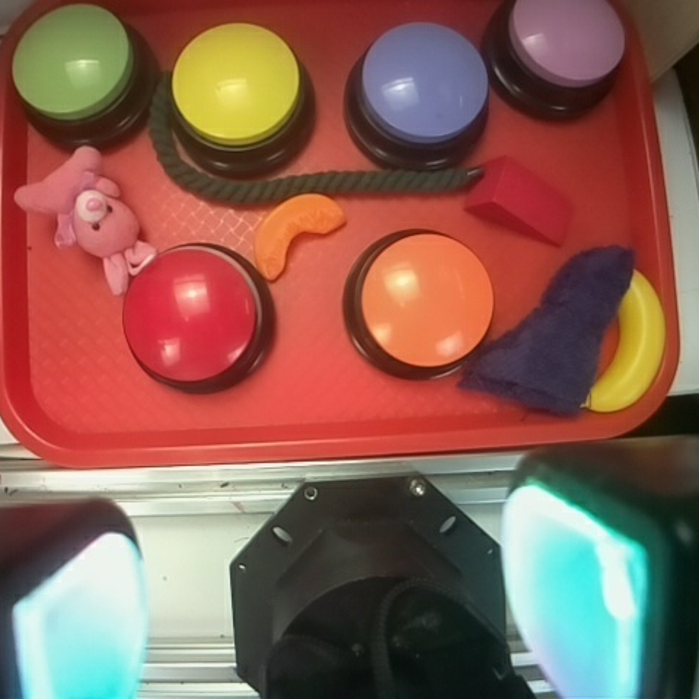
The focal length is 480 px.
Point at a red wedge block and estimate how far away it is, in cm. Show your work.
Position in the image: (516, 198)
Edges: (510, 230), (532, 172)
Span in the image = √((532 - 510)² + (230 - 172)²) = 62 px
Real span ≈ 3.5 cm
Distance from the camera = focal length · real span / span in the image = 480 · 3.5 / 62 = 27.1 cm
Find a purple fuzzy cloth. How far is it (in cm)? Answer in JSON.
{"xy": [559, 332], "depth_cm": 26.1}
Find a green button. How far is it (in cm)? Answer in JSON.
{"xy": [73, 66], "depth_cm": 25.3}
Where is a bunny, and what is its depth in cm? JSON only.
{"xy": [88, 214], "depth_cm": 25.3}
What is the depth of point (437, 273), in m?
0.256
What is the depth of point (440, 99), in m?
0.258
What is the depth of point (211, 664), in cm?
27.7
